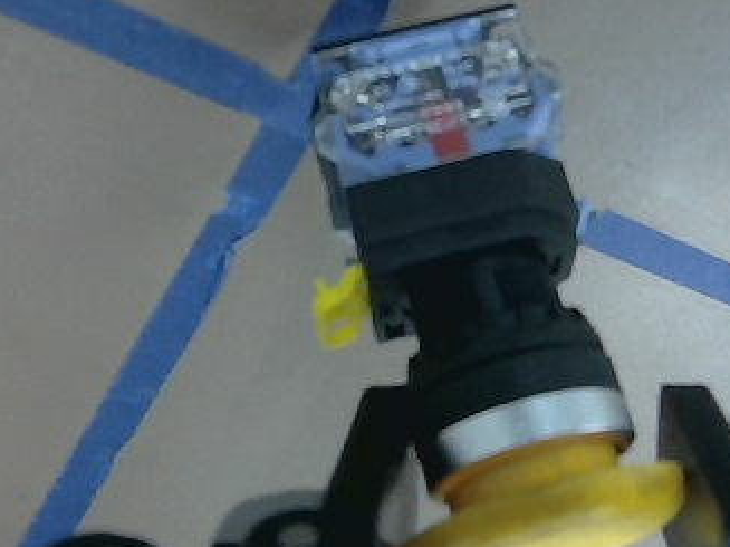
Measure the straight-line distance from the button at x=454, y=219 to point x=204, y=331. Close to 0.09 m.
How far into the scene is point x=30, y=235, counting from the camera? That's 0.20 m.
Estimate the camera's range to point x=204, y=331. That's 0.22 m.
In this image, is the button at x=454, y=219 over 0.09 m away from the camera? Yes or no? Yes
Let me know whether point x=391, y=90 is farther from the camera than 0.1 m. Yes or no? Yes
